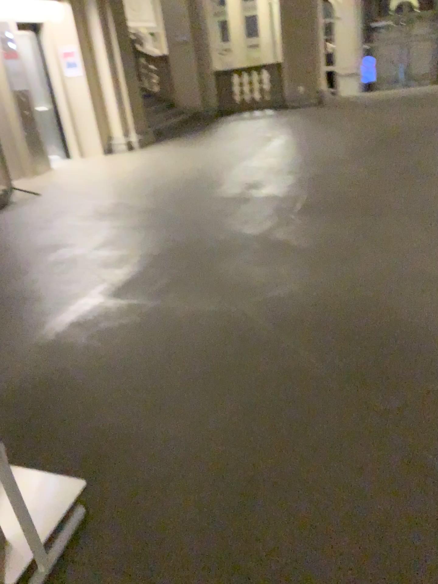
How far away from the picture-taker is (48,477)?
157 cm

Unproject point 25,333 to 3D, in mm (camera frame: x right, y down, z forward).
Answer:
(-1113, 274, 2826)

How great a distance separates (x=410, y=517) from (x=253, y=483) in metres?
0.48

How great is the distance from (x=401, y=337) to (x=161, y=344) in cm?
116

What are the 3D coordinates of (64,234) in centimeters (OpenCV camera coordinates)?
(-144, -47, 457)

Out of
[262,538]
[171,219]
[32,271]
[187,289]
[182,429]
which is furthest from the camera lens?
[171,219]

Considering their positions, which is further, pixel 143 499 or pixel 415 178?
pixel 415 178

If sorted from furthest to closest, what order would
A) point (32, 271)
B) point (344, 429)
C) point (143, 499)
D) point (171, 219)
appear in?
1. point (171, 219)
2. point (32, 271)
3. point (344, 429)
4. point (143, 499)

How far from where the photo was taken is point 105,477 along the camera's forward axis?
1729mm

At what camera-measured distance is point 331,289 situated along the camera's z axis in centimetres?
281

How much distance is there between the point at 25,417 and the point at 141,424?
0.54 meters

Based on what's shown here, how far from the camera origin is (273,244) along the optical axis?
11.8 feet

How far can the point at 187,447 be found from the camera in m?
1.80

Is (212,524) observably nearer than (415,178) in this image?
Yes

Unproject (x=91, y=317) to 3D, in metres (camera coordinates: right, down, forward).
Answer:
(-0.75, 0.19, 2.90)

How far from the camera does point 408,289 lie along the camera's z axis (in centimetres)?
269

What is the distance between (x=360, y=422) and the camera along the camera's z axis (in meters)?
1.81

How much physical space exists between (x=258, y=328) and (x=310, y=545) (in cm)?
125

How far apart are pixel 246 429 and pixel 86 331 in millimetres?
1267

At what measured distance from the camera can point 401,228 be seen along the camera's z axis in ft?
11.7

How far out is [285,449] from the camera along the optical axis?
1731 millimetres

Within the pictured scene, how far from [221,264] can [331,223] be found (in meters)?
1.04
